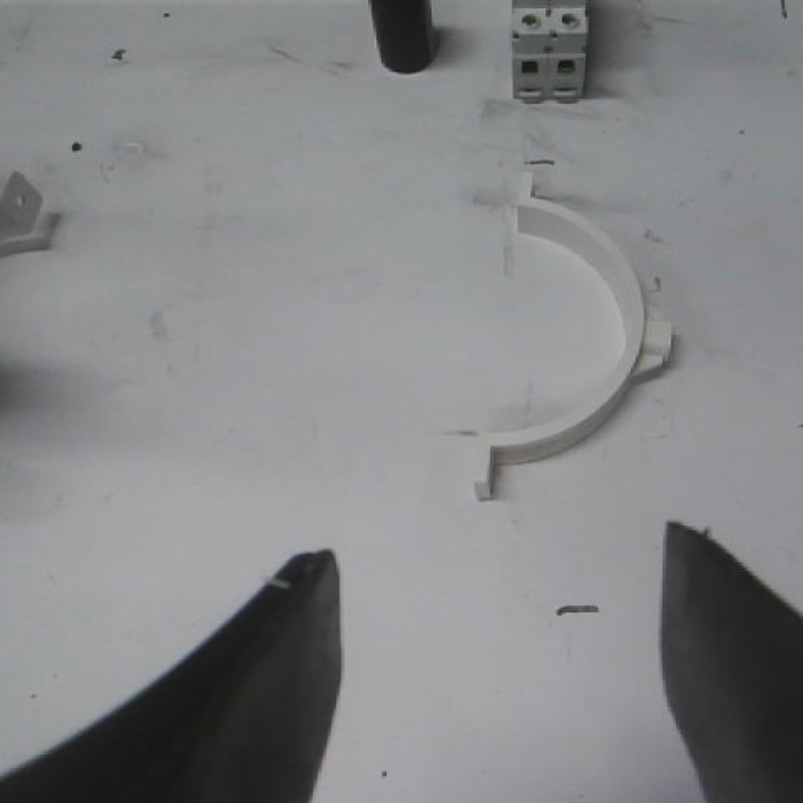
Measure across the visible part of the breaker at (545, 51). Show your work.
Real size ≈ 3.5 cm
Endpoints: (512, 51), (586, 51)
Apparent size = 586 - 512 = 74 px
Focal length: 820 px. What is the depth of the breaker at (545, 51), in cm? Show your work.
Distance = focal length × real size / apparent size = 820 × 3.5 / 74 = 38.8 cm
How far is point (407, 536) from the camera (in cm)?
32.4
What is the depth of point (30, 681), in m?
0.305
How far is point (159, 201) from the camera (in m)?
0.402
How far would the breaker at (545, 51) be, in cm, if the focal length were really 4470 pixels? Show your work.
Distance = focal length × real size / apparent size = 4470 × 3.5 / 74 = 211.4 cm
